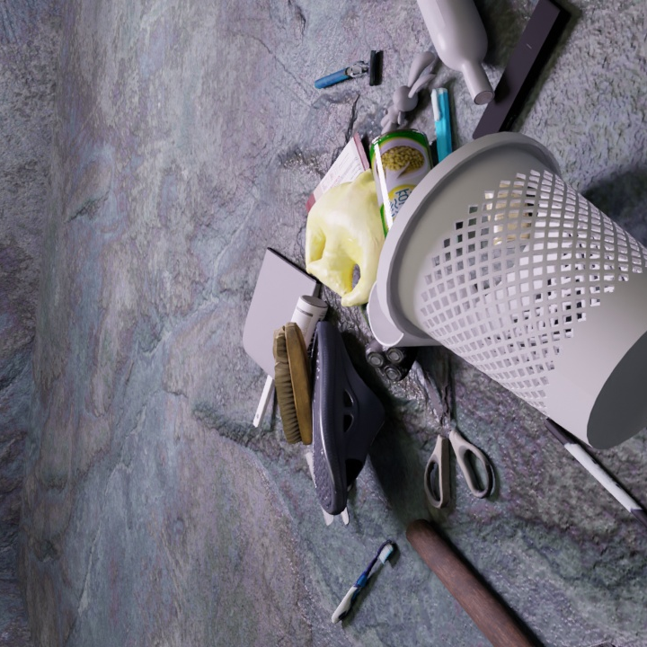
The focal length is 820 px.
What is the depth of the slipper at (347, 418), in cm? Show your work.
Edge pixels: (333, 324), (333, 515)
True span across the line of sight ≈ 23.3 cm
Span in the image = 515 - 324 = 191 px
Depth = focal length * true span / span in the image = 820 * 23.3 / 191 = 100.0 cm
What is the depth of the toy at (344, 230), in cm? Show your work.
Edge pixels: (360, 173), (360, 305)
True span across the line of sight ≈ 15.7 cm
Span in the image = 305 - 173 = 132 px
Depth = focal length * true span / span in the image = 820 * 15.7 / 132 = 97.5 cm
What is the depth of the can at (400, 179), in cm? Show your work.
Edge pixels: (377, 138), (392, 226)
True span across the line of sight ≈ 9.7 cm
Span in the image = sqrt((392 - 377)^2 + (226 - 138)^2) = 89 px
Depth = focal length * true span / span in the image = 820 * 9.7 / 89 = 89.4 cm
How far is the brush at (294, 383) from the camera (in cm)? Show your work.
Edge pixels: (287, 323), (299, 443)
True span across the line of sight ≈ 15.8 cm
Span in the image = sqrt((299 - 287)^2 + (443 - 323)^2) = 121 px
Depth = focal length * true span / span in the image = 820 * 15.8 / 121 = 107.1 cm
